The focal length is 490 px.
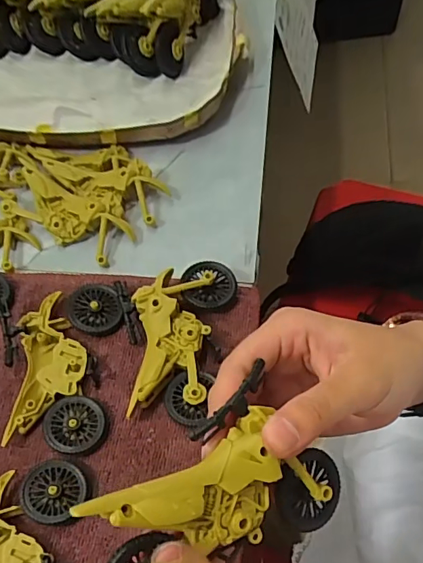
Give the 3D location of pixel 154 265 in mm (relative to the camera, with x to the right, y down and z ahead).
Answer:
(-41, -6, 382)

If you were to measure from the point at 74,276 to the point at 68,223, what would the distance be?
0.145 feet

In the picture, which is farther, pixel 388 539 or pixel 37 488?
pixel 388 539

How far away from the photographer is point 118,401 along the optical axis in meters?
0.30

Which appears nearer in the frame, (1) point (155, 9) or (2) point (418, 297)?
(1) point (155, 9)

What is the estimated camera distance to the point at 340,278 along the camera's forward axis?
2.249ft

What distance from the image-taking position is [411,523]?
1.065 feet

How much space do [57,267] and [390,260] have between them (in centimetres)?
45.8

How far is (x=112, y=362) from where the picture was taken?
1.053ft

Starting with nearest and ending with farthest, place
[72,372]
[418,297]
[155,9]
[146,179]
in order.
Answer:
[72,372]
[146,179]
[155,9]
[418,297]

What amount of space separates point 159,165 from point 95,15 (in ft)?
0.47

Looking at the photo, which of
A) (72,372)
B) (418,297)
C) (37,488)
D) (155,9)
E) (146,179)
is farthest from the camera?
(418,297)

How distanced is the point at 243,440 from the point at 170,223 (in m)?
0.24

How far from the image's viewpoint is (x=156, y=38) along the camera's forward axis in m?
0.48

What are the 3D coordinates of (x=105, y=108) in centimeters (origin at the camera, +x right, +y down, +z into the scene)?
(-8.7, -13.4, 46.6)

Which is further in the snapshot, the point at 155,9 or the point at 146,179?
the point at 155,9

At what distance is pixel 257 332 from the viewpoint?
0.22 m

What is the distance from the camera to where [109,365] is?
1.052 ft

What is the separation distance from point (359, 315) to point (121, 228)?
41.1 centimetres

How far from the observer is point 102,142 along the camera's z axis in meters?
0.44

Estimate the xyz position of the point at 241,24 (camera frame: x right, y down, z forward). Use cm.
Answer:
(2.9, -21.0, 49.8)

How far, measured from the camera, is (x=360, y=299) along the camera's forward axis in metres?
0.68

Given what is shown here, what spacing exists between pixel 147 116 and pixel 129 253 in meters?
0.14
